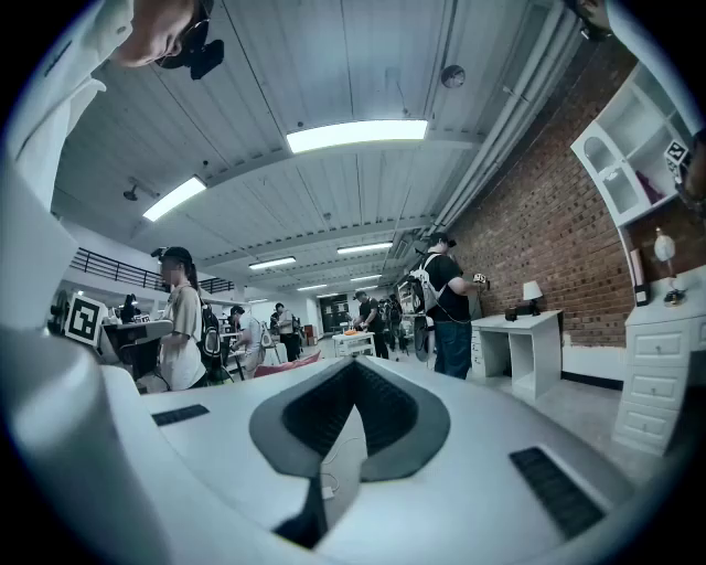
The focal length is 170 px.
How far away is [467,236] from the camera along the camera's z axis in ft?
8.681

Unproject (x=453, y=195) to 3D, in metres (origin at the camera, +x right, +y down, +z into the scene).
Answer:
(1.437, -1.207, 2.118)

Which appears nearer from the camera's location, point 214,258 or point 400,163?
point 400,163

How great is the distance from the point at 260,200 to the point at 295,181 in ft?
2.141

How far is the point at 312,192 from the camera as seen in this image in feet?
7.433

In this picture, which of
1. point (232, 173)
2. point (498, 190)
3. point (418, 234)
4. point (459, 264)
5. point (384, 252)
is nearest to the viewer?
point (232, 173)

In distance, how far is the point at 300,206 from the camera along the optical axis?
8.312 feet

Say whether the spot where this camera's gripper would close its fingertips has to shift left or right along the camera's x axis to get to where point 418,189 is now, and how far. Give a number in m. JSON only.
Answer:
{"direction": "right", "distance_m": 1.029}

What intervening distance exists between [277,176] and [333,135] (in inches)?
42.91

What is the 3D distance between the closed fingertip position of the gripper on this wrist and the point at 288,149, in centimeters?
208.6

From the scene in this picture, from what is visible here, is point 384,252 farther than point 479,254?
Yes

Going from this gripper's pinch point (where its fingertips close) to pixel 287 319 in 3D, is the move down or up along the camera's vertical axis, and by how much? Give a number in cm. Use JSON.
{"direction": "down", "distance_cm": 108.9}

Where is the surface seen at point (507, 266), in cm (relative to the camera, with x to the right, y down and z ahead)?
(207.8, -15.2, 182.6)

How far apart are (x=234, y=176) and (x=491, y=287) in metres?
3.837

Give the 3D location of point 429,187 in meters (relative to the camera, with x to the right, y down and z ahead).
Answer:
(1.204, -1.493, 2.427)

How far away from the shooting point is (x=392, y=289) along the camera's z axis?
19.021 ft

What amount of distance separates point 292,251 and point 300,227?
1.057 m

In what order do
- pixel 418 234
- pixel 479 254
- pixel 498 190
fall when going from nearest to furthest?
pixel 498 190
pixel 479 254
pixel 418 234

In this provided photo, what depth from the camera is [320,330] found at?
18.424 feet

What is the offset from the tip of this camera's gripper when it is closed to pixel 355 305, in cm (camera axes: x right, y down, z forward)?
(-1.9, 89.8, 560.1)

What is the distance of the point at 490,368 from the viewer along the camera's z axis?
5.676ft

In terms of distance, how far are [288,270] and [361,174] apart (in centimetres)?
381.3

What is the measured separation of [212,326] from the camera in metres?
0.933

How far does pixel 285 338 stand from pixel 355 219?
11.539ft

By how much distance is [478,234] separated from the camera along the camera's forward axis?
2.330m

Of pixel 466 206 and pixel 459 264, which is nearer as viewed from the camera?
pixel 466 206

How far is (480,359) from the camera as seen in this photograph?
1.827m
